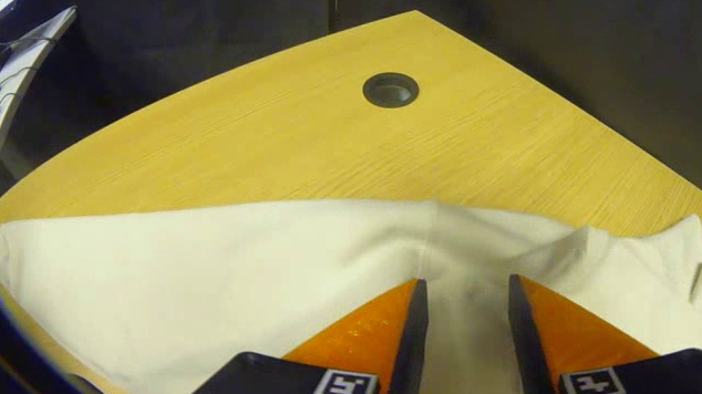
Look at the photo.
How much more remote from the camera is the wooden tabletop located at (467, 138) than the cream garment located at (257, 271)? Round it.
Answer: 7 cm
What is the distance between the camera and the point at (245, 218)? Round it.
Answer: 24 cm
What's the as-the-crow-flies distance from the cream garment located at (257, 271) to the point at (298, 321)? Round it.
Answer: 4 cm
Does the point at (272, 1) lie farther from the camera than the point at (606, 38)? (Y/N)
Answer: Y
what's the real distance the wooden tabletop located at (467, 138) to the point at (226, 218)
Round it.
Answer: 21 cm
